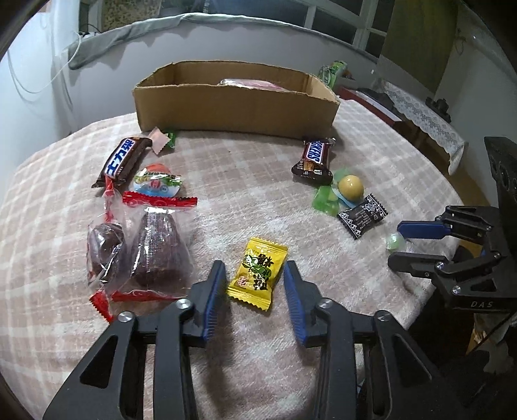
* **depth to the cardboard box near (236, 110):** 20.2 cm
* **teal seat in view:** no
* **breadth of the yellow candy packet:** 2.5 cm
